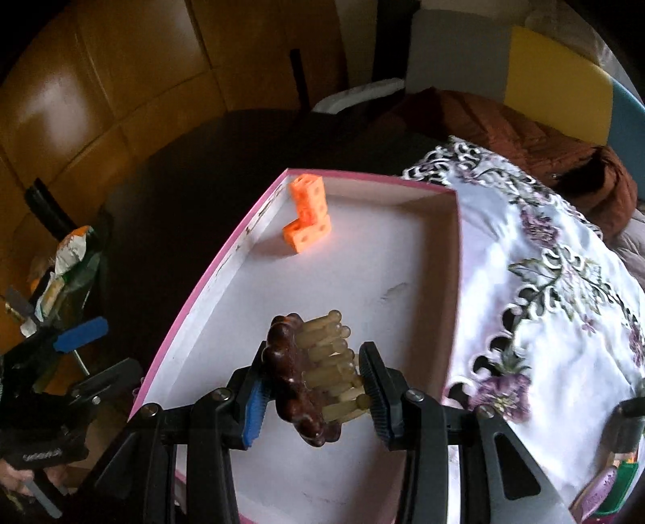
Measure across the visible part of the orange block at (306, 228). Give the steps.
Real size ≈ 4.3 cm
Edges: (287, 242), (328, 215)
Size in pixels = sqrt((328 - 287)^2 + (242 - 215)^2) = 49 px
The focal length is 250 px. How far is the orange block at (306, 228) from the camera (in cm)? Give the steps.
Distance = focal length * real size / size in pixels = 250 * 4.3 / 49 = 21.9 cm
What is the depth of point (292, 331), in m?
0.101
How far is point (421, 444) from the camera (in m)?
0.051
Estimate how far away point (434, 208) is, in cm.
21.1
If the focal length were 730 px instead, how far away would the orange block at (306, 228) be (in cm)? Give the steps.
Distance = focal length * real size / size in pixels = 730 * 4.3 / 49 = 64.1 cm
